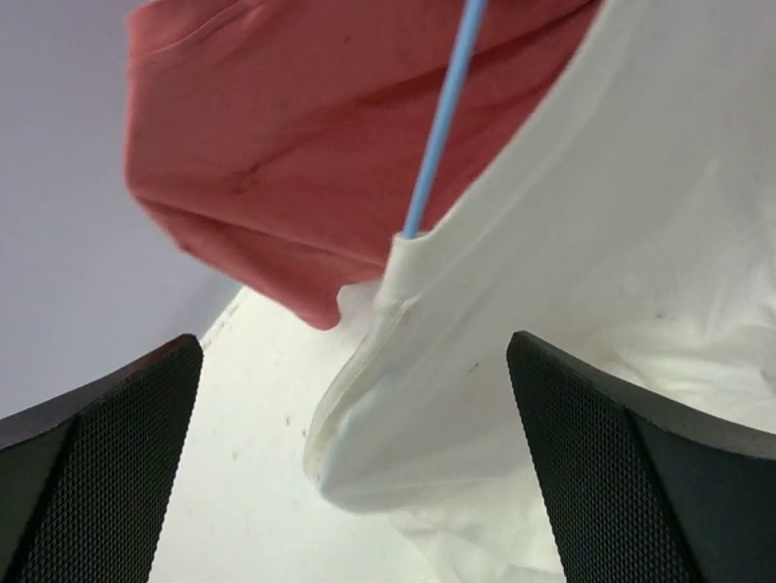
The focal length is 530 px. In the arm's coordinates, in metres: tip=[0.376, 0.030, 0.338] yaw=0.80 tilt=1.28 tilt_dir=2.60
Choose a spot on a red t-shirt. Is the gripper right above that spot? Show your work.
Red t-shirt: at (283, 116)
Spot straight below the gripper: (616, 403)
Gap right in the picture ≈ -0.159 m
Gap up in the picture ≈ 0.204 m
Picture right, in the arm's axes = (cos(yaw), sin(yaw)) = (cos(0.80), sin(0.80)) = (0.697, 0.717)
Picture up, in the arm's axes = (-sin(yaw), cos(yaw)) = (-0.717, 0.697)
Move = gap right * picture right + gap up * picture up = -0.159 * (0.697, 0.717) + 0.204 * (-0.717, 0.697) = (-0.257, 0.028) m
Goal = tip + move = (0.376, 0.030) + (-0.257, 0.028) = (0.119, 0.058) m
Distance to move = sqrt((-0.257)^2 + 0.028^2) = 0.259 m
Lined up (within 0.02 m)? 0.259 >= 0.02, so no
